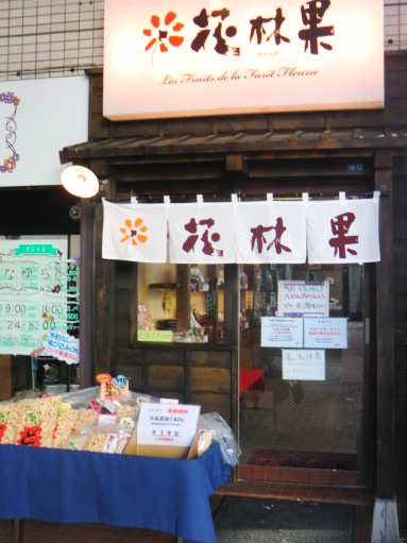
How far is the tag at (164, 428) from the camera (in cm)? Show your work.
Edges: (136, 425), (197, 425)
Real size ≈ 29.5 cm
Size in pixels = 197 - 136 = 61 px
Focal length ≈ 570 px
Distance = focal length · real size / size in pixels = 570 · 29.5 / 61 = 275.7 cm
